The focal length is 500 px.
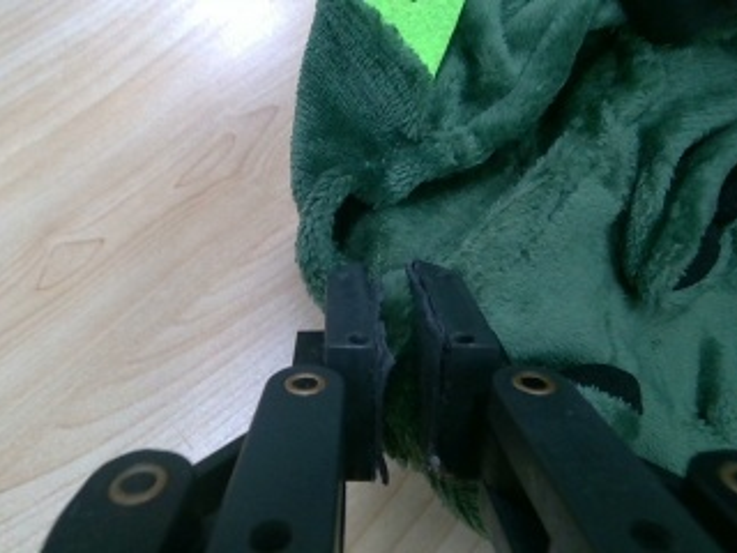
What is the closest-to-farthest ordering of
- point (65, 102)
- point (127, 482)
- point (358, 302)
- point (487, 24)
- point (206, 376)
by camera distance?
point (127, 482) < point (358, 302) < point (487, 24) < point (206, 376) < point (65, 102)

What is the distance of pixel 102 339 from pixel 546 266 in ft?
0.53

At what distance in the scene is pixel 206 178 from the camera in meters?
0.22

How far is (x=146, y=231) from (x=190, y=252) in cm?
2.2

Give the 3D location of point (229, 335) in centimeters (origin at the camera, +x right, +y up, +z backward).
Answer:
(-5.4, -2.3, -19.0)

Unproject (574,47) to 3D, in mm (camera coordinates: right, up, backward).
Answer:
(43, 48, -107)

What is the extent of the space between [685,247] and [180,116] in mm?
208

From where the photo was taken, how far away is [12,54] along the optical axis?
0.782 ft

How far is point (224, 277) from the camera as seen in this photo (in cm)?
19.9

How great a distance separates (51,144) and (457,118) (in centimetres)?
20.0

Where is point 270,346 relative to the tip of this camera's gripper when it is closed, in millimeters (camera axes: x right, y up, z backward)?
(-41, -20, -76)

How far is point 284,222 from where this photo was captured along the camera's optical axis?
0.21m

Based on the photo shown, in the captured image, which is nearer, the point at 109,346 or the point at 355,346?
the point at 355,346

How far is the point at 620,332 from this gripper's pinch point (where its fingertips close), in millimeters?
53

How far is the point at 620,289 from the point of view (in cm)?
12.2

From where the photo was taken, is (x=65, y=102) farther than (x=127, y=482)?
Yes

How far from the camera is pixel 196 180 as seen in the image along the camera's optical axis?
216 millimetres

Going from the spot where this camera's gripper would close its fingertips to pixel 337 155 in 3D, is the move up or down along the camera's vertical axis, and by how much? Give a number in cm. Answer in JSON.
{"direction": "up", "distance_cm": 3.2}

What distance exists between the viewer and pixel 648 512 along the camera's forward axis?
5.0 centimetres

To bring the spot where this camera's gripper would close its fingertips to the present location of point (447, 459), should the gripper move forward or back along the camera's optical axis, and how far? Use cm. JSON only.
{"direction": "back", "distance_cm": 3.2}

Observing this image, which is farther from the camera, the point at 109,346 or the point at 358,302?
the point at 109,346

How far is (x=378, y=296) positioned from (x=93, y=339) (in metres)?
0.14

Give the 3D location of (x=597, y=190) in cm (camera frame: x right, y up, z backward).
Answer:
(5.1, 1.9, -11.5)

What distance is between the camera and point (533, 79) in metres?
0.11

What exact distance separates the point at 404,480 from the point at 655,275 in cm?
10.5

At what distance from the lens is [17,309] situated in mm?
186

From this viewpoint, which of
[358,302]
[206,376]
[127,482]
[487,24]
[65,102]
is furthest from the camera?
[65,102]
